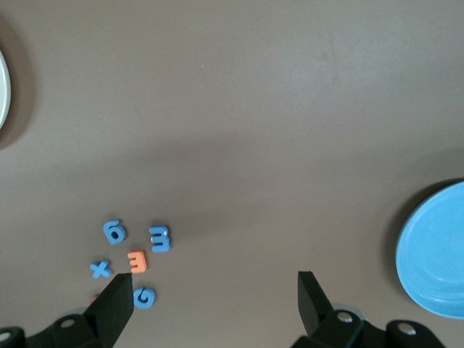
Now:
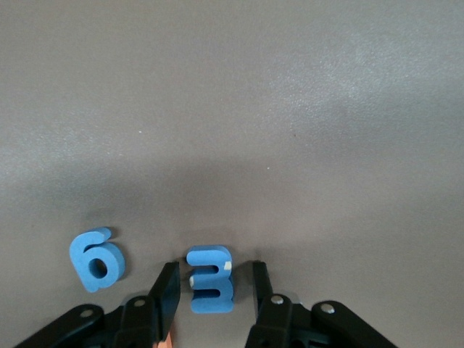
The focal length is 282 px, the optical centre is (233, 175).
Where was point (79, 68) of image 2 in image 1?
[102, 158]
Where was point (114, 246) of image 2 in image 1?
[120, 226]
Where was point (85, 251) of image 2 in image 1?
[109, 228]
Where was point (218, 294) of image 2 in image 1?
[162, 244]
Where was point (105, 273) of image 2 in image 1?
[117, 237]
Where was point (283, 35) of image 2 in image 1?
[181, 144]
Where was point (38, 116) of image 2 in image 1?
[87, 176]
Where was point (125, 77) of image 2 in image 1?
[120, 161]
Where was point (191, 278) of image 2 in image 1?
[151, 238]
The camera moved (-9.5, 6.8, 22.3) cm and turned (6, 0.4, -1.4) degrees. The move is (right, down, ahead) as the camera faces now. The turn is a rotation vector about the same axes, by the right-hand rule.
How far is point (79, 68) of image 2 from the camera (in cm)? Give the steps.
In image 1: (102, 158)
Lens distortion: small
With the camera's turn undone = (102, 158) rotated by (-6, -0.4, 1.4) degrees = (100, 184)
Shift in y = 184 - 68 = 116 px
Pixels from centre = 184 - 175 = 9 px
Depth = (focal length * move down - pixels from centre * move ahead) / shift = (282 * 6.8 - 9 * 22.3) / 116 = (1917.6 - 200.7) / 116 = 1716.9 / 116 = 14.8 cm
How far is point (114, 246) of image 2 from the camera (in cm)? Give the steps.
In image 1: (120, 226)
Lens distortion: small
With the camera's turn undone = (120, 226) rotated by (-6, -0.4, 1.4) degrees = (113, 254)
Shift in y = 254 - 246 = 8 px, too small to triangulate
Estimated depth ~ 15.7 cm
